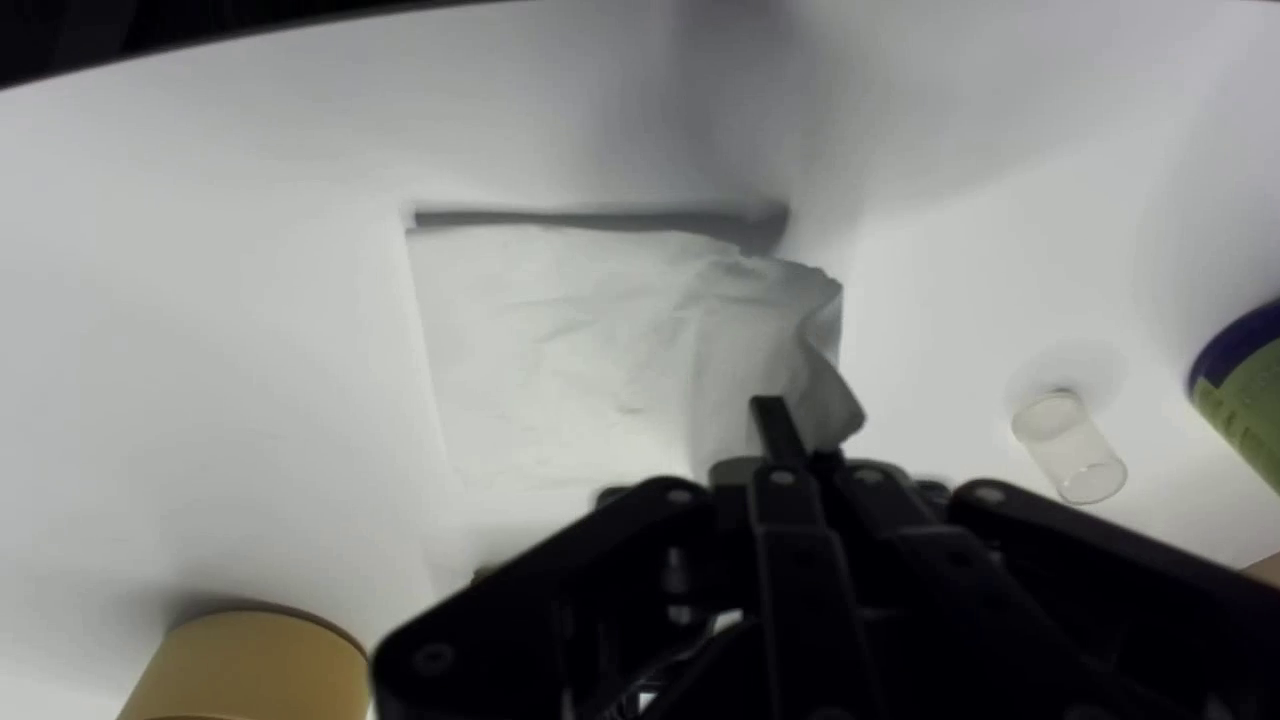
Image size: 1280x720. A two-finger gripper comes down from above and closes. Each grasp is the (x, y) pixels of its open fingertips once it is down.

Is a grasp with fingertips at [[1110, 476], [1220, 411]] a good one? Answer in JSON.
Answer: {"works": false, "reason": "finger_hits_object"}

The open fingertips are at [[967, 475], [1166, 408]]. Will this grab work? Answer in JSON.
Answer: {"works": false, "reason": "blocked"}

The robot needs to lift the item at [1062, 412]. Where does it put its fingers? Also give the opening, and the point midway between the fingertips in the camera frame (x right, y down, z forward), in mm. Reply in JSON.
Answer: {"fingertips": [[1008, 476], [1128, 412]], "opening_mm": 46, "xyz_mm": [156, 31, 272]}

